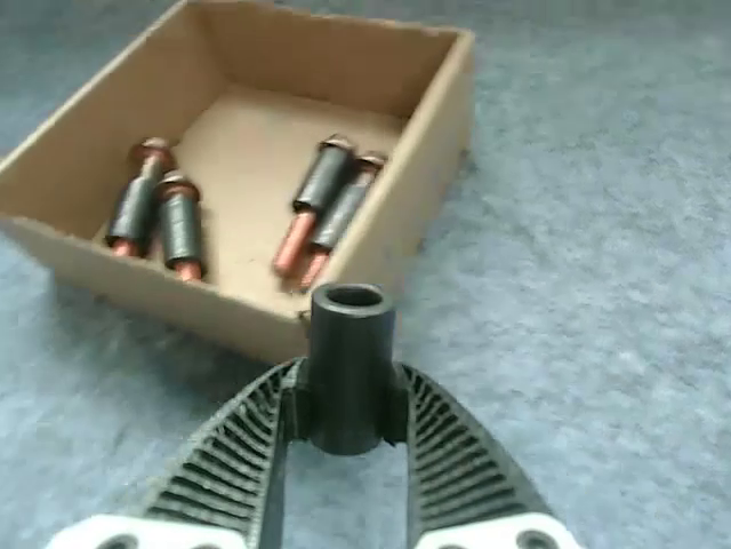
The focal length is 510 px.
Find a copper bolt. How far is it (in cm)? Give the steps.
Location: (303, 223)
Edge pixels: (278, 274), (309, 211)
Size in the image = sqrt((309 - 278)**2 + (274 - 211)**2) = 70 px
Physical size ~ 3.1 cm
Distance from the camera = focal length * physical size / size in the image = 510 * 3.1 / 70 = 22.6 cm
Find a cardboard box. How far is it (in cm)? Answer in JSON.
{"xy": [244, 82], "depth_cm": 29.7}
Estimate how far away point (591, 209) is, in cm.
22.3
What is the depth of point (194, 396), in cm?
19.3
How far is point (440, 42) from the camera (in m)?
0.236
